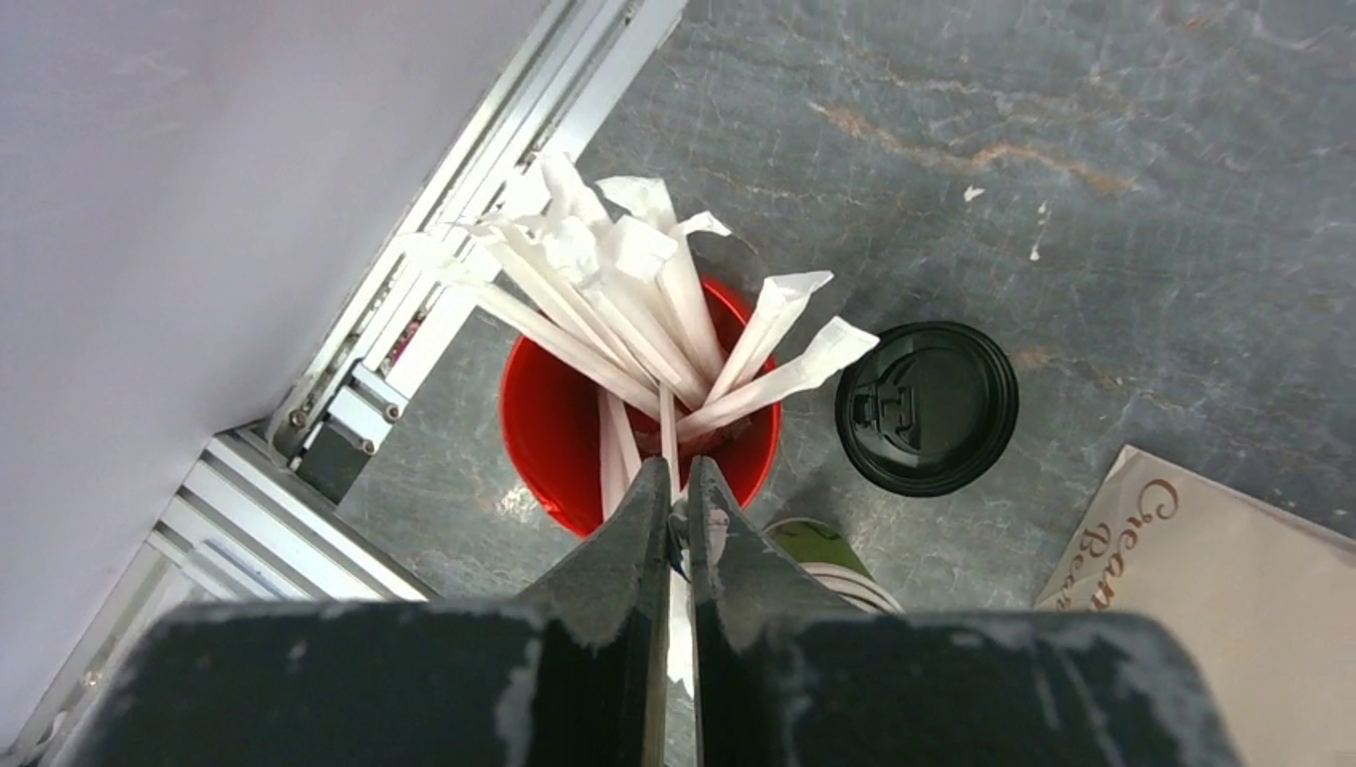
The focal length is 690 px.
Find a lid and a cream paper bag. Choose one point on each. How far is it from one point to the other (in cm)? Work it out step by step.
Lid: at (925, 411), depth ≈ 36.7 cm
Cream paper bag: at (1188, 555), depth ≈ 30.7 cm
Offset in the image plane ≈ 11.7 cm
Depth offset = 36.7 − 30.7 = 6.0 cm
Straight-line distance = √(offset in the image plane² + depth offset²) = √(11.7² + 6.0²) = 13.1 cm
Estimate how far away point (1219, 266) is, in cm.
36.8
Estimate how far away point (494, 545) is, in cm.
42.4
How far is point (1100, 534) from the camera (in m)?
0.363
